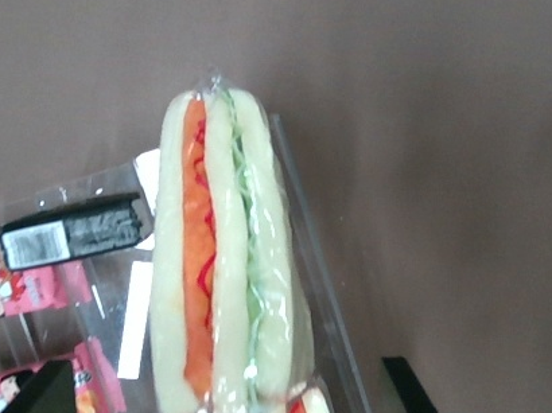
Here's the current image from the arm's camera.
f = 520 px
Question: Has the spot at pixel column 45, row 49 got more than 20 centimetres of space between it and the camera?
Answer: yes

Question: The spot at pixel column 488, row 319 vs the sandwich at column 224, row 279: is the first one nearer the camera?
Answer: no

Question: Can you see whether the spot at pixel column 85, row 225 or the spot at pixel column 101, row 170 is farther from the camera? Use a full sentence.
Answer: Of the spot at pixel column 85, row 225 and the spot at pixel column 101, row 170, the one with the larger depth is the spot at pixel column 101, row 170.

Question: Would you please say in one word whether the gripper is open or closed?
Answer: Open

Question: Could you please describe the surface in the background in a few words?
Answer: A plain, brownish-grey surface

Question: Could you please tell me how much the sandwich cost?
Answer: I'm sorry, but I can't tell the sandwich's price from this photo.

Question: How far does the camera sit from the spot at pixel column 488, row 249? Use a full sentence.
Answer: From the lens, the spot at pixel column 488, row 249 is about 42.1 centimetres away.

